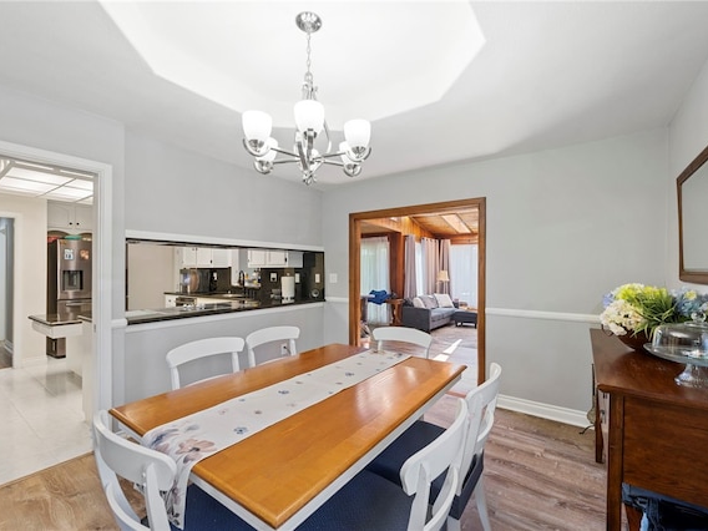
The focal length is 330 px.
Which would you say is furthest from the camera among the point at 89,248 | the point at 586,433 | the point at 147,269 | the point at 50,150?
the point at 89,248

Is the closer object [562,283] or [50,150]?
[50,150]

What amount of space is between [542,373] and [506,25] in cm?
267

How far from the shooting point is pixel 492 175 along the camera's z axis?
10.2 feet

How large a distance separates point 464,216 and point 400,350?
12.0 feet

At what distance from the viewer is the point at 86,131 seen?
7.53 feet

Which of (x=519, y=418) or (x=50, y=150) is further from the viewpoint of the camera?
(x=519, y=418)

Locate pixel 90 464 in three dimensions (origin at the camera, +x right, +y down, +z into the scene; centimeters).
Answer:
(-173, 131, 224)

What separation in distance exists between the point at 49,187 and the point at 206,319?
2807 mm

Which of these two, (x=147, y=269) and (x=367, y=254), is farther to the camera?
(x=367, y=254)

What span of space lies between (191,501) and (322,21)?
2088 mm

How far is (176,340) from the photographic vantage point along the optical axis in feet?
9.26

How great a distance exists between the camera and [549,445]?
2387mm

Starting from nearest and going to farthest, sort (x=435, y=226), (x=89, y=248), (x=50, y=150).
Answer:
(x=50, y=150)
(x=89, y=248)
(x=435, y=226)

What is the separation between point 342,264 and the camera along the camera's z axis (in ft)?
13.6

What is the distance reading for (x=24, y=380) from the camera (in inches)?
151

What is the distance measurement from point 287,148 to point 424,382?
7.09ft

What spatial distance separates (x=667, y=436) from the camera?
103 centimetres

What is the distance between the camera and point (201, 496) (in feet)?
4.06

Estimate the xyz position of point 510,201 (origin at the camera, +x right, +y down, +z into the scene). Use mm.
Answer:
(1466, -600, 3025)

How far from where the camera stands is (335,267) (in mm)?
4206

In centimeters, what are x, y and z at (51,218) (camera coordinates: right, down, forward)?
(-426, -66, 482)

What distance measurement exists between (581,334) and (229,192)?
3.43 meters
